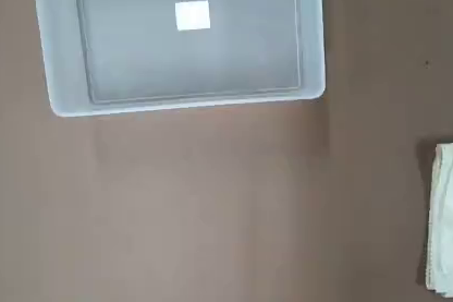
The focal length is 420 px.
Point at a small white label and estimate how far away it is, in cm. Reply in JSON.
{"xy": [195, 12], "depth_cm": 57.2}
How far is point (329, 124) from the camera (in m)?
0.602
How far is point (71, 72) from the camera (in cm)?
54.0
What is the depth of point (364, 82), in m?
0.593
